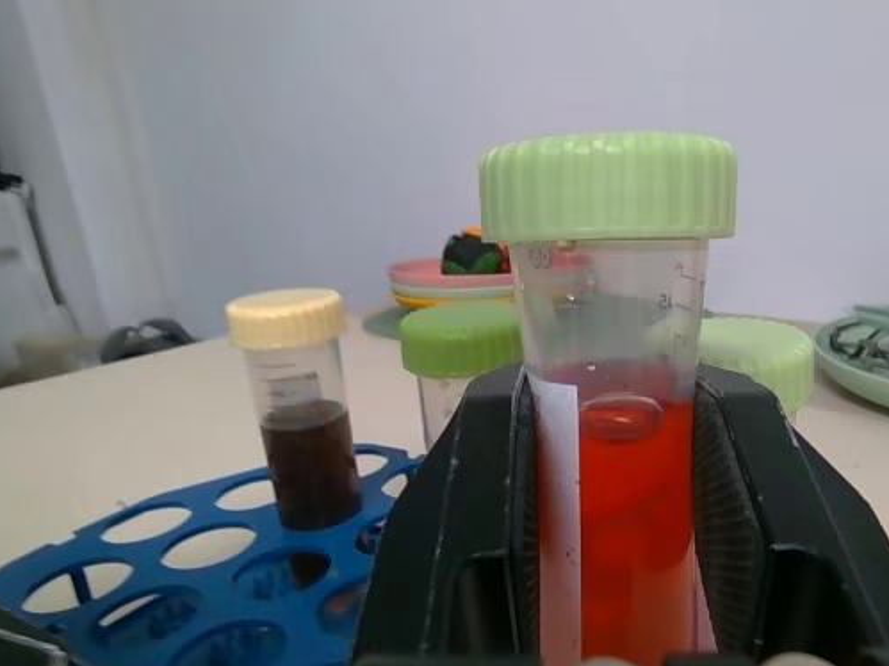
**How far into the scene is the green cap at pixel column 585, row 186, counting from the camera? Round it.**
3 in

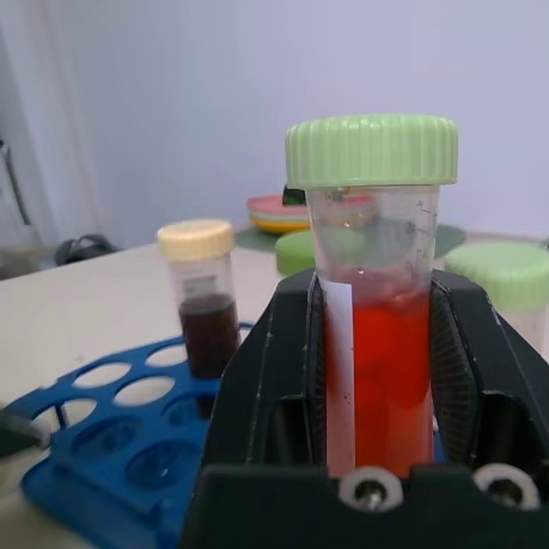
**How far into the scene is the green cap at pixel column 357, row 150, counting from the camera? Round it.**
3 in

